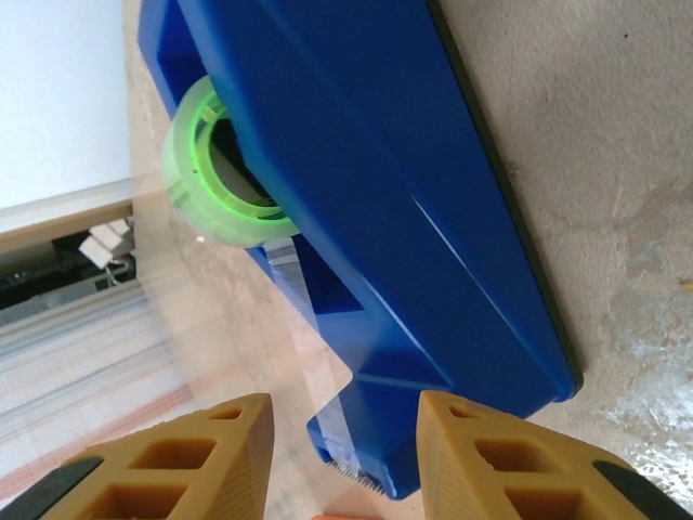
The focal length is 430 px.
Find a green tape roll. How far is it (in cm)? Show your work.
Pixel: (218, 195)
Endpoints: (176, 114), (253, 246)
Span in pixels = √((253 - 176)² + (246 - 114)²) = 153 px
Physical span ≈ 3.5 cm
Depth = focal length · physical span / span in pixels = 430 · 3.5 / 153 = 9.8 cm
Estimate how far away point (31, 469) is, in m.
0.752
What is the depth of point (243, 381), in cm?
47.3
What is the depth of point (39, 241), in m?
0.710
